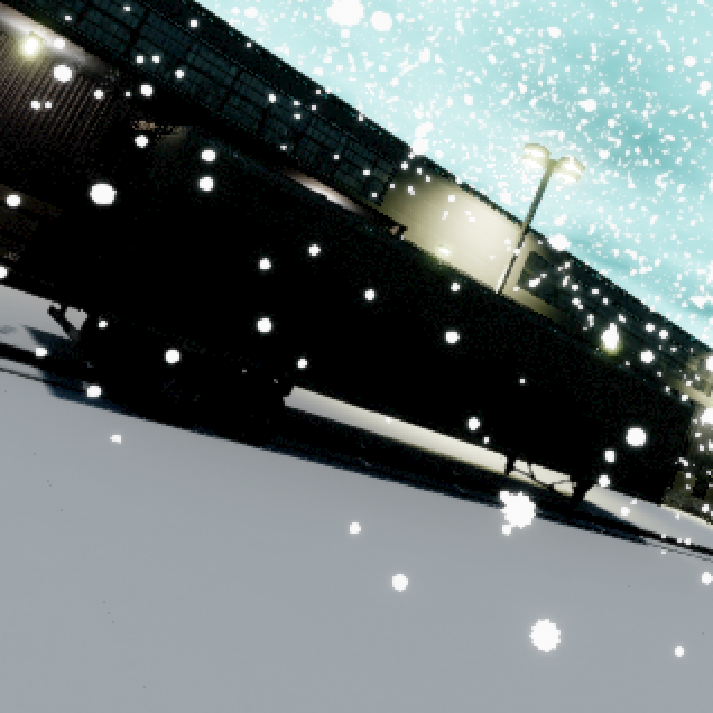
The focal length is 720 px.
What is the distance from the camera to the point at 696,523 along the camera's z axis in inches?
1154

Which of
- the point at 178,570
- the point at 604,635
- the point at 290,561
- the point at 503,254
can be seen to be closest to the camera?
the point at 178,570

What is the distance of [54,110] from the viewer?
19.3 metres

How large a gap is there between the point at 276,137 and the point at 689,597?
50.6 feet

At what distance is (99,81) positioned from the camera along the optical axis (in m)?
18.8

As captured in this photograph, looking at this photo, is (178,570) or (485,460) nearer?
(178,570)

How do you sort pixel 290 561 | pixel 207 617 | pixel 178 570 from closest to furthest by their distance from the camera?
pixel 207 617, pixel 178 570, pixel 290 561

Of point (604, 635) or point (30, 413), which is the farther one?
point (604, 635)

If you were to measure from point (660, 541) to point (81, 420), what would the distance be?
16.7 meters

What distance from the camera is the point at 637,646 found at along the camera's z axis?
9602mm

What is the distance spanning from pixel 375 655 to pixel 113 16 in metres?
16.7

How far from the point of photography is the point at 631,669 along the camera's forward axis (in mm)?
8557

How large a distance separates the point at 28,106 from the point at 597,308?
21.9 meters

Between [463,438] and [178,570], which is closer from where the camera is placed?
[178,570]

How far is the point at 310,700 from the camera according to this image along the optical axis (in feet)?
17.2

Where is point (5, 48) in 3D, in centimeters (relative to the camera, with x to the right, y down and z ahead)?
(-859, -781, 1830)

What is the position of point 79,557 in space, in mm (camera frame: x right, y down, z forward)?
(-1951, 1383, 5979)

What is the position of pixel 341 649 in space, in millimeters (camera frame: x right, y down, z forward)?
(-39, 2208, 6175)

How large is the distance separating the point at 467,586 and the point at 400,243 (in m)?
5.60

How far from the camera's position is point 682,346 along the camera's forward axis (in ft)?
109

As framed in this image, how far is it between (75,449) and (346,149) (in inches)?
607

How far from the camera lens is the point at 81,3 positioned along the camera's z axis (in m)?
17.1

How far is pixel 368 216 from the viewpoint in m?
21.3
